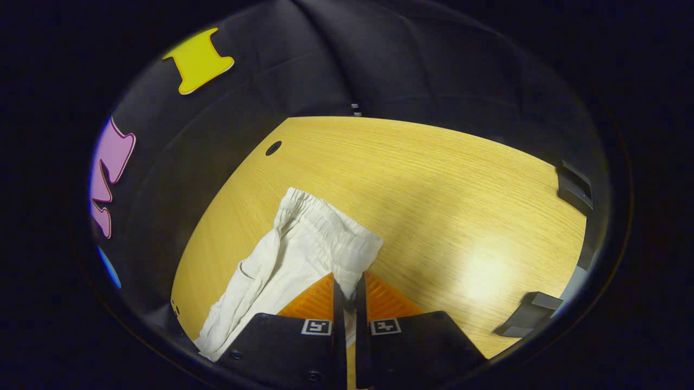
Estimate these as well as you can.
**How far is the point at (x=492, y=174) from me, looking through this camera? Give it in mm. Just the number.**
140

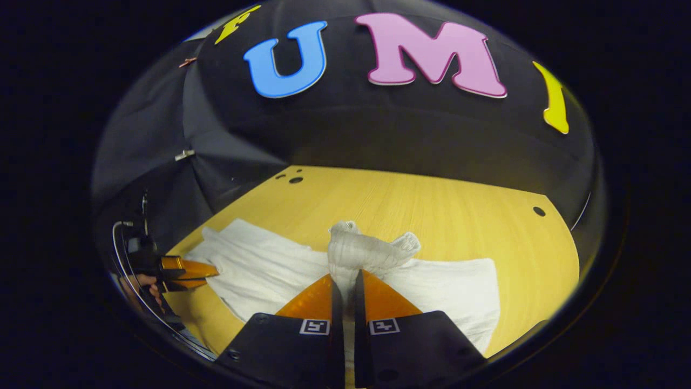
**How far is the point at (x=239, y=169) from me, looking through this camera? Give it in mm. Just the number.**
737

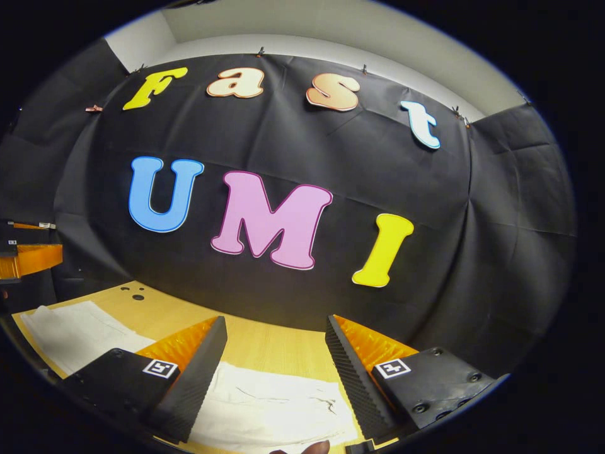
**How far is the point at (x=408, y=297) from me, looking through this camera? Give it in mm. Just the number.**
762

